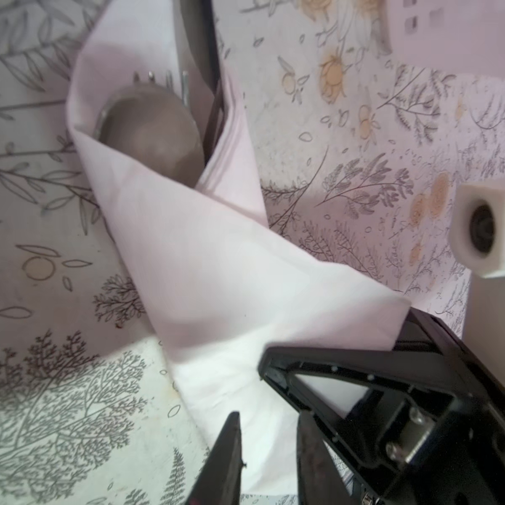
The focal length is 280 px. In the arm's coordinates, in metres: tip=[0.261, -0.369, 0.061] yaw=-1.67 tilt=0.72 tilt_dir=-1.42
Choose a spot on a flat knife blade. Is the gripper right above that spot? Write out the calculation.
Flat knife blade: at (195, 43)
Spot straight below the gripper: (215, 374)
Error right in the image ≈ 0.007 m, ignoring height (the point only appears left of the landing spot because of the viewpoint)
Error up in the image ≈ 0.116 m
Image right, in the arm's axes = (cos(yaw), sin(yaw)) = (cos(-1.67), sin(-1.67)) = (-0.099, -0.995)
Image up, in the arm's axes = (-sin(yaw), cos(yaw)) = (0.995, -0.099)
Move = error right × image right + error up × image up = 0.007 × (-0.099, -0.995) + 0.116 × (0.995, -0.099) = (0.115, -0.018) m
New position = tip + move = (0.261, -0.369) + (0.115, -0.018) = (0.376, -0.387) m
Length of the move = √(0.115² + (-0.018)²) = 0.116 m
Lined up (within 0.02 m)? 0.116 ≥ 0.02, so no
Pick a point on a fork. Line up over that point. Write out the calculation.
Fork: at (185, 87)
Spot straight below the gripper: (215, 374)
Error right in the image ≈ 0.002 m
Error up in the image ≈ 0.103 m
Image right, in the arm's axes = (cos(yaw), sin(yaw)) = (cos(-1.67), sin(-1.67)) = (-0.099, -0.995)
Image up, in the arm's axes = (-sin(yaw), cos(yaw)) = (0.995, -0.099)
Move = error right × image right + error up × image up = 0.002 × (-0.099, -0.995) + 0.103 × (0.995, -0.099) = (0.102, -0.012) m
New position = tip + move = (0.261, -0.369) + (0.102, -0.012) = (0.363, -0.381) m
Length of the move = √(0.102² + (-0.012)²) = 0.103 m
Lined up before moving (within 0.02 m)? 0.103 ≥ 0.02, so no
